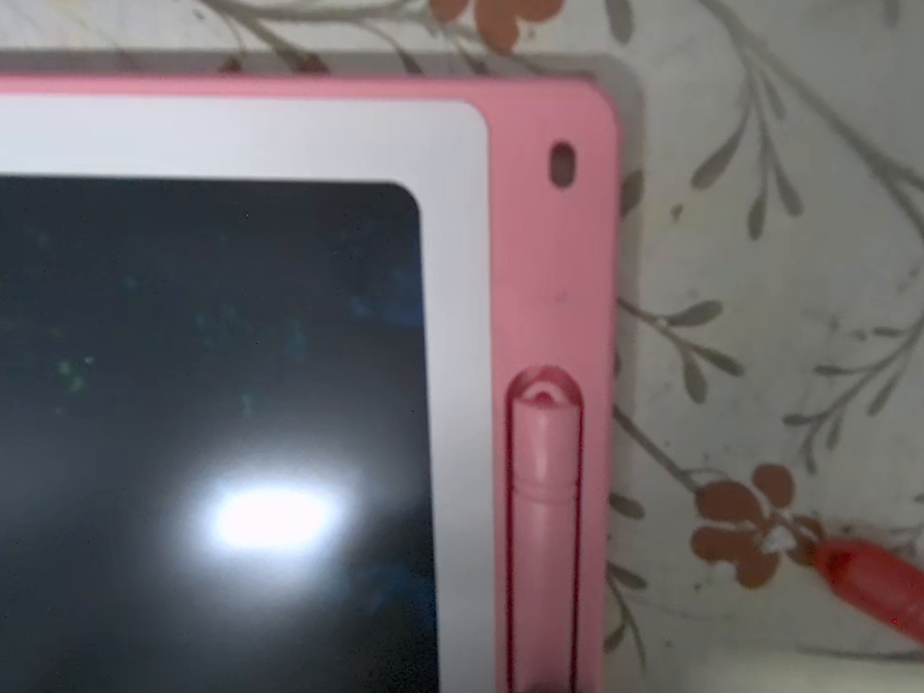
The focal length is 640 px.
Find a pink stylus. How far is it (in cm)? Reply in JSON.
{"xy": [544, 541], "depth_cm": 8.7}
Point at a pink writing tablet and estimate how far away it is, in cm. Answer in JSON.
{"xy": [453, 145], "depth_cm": 7.6}
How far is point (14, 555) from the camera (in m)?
0.093
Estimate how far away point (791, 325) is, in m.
0.084
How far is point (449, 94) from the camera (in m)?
0.075
